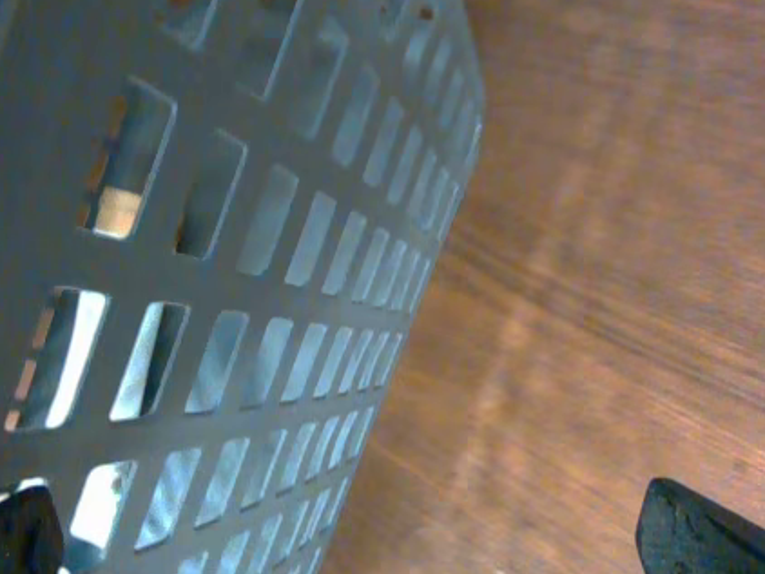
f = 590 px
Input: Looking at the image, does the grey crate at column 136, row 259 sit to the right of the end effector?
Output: No.
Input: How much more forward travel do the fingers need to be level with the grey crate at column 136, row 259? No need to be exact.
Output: Roughly 0.04 metres.
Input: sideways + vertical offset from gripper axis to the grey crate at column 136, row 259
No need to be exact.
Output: 0.04 metres to the left, 0.03 metres up.
